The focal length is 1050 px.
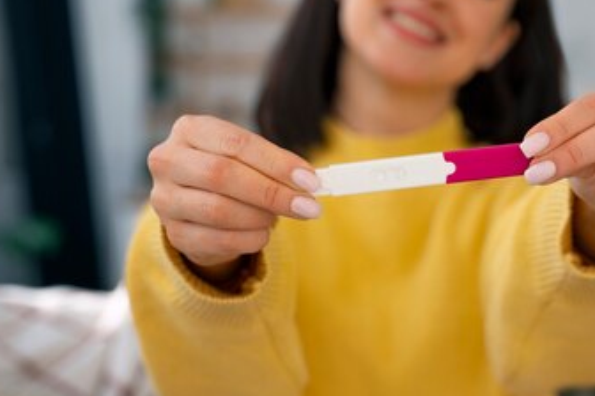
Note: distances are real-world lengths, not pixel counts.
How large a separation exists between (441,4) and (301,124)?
0.18 meters

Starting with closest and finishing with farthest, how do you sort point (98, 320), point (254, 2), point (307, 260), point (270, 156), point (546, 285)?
point (270, 156) → point (546, 285) → point (307, 260) → point (98, 320) → point (254, 2)

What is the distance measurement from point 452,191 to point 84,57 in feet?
11.4

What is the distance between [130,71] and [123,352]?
10.1 feet

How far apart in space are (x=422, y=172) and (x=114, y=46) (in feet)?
12.4

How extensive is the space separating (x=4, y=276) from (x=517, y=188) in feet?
11.4

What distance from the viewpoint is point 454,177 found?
599 millimetres

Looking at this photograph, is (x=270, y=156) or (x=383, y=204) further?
(x=383, y=204)

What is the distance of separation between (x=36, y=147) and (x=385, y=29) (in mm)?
3249

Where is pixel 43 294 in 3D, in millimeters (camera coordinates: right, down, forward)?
(-347, 132, 1475)

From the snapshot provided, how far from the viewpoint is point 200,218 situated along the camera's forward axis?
0.63m

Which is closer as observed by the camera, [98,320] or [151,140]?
[98,320]

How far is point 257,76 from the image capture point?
14.1 ft

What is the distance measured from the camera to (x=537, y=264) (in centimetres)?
75

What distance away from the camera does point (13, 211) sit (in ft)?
13.5

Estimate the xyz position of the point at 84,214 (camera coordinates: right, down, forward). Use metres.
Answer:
(-0.79, 0.06, 4.00)

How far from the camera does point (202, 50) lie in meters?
4.37

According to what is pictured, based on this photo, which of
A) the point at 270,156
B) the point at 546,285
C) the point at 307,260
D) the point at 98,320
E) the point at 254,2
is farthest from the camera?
the point at 254,2

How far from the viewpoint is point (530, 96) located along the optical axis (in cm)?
99

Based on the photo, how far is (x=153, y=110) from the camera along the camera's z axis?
4263 millimetres

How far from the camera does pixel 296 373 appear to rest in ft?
2.64

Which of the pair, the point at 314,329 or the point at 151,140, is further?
the point at 151,140

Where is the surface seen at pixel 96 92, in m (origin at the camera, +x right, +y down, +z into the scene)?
(-0.80, -0.42, 4.27)
